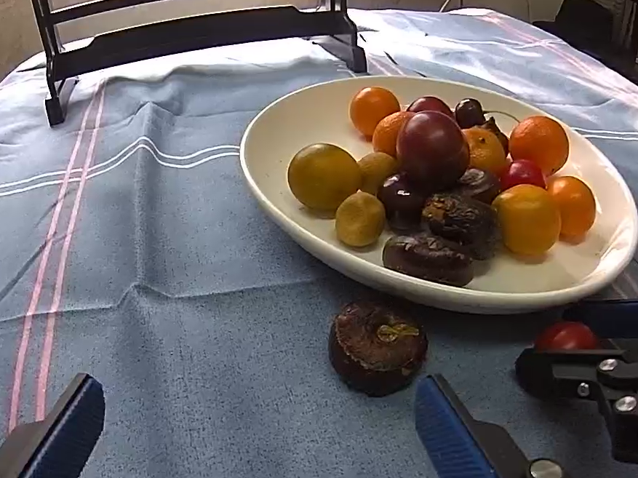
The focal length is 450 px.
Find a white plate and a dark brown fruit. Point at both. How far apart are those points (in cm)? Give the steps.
White plate: pixel (584, 286), depth ≈ 15.8 cm
Dark brown fruit: pixel (377, 347), depth ≈ 16.8 cm
Difference in the image plane ≈ 9.9 cm
Depth difference = 16.8 - 15.8 = 1.0 cm
Total distance = √(difference in the image plane² + depth difference²) = √(9.9² + 1.0²) = 10.0 cm
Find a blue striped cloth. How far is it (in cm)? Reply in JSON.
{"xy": [155, 236], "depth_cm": 24.3}
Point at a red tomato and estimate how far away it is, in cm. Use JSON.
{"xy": [564, 337], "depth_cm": 15.3}
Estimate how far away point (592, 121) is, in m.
0.361
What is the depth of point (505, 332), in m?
0.186
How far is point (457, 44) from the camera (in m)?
0.547
